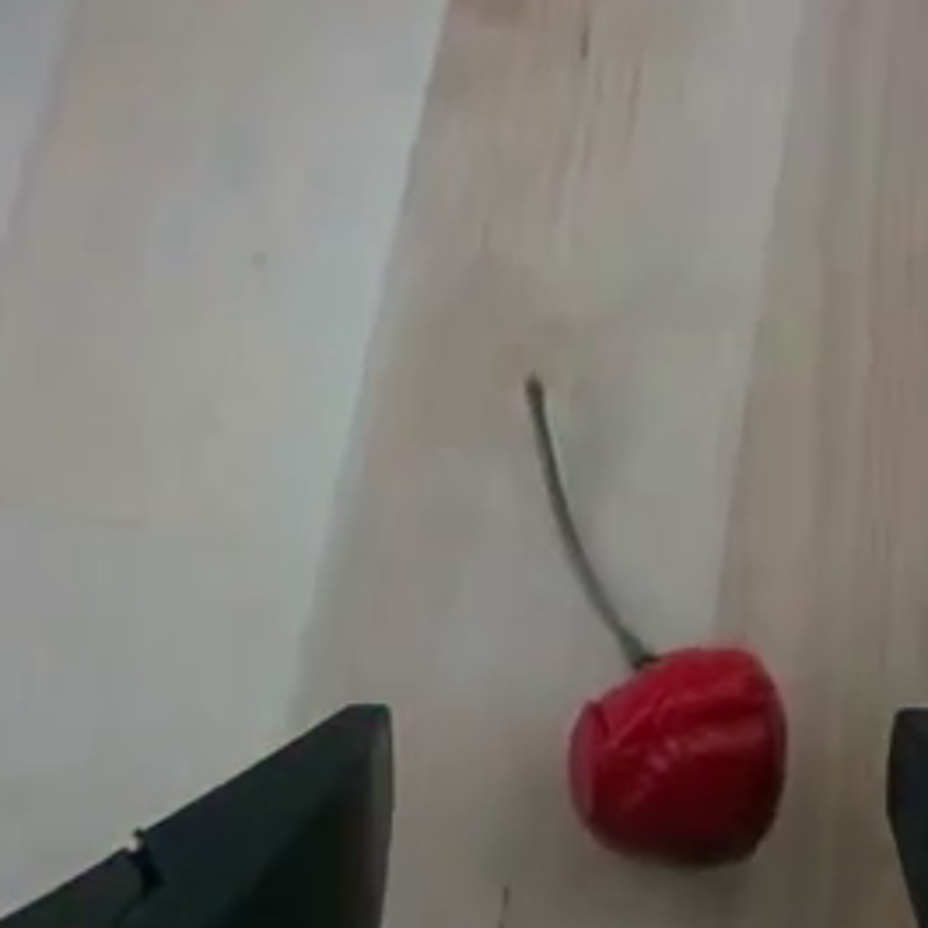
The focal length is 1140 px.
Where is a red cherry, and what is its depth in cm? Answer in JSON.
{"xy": [681, 751], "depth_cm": 10.7}
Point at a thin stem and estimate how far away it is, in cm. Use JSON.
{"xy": [565, 523], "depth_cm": 12.7}
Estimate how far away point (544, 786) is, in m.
0.121
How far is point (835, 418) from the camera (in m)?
0.130
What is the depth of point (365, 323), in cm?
13.2
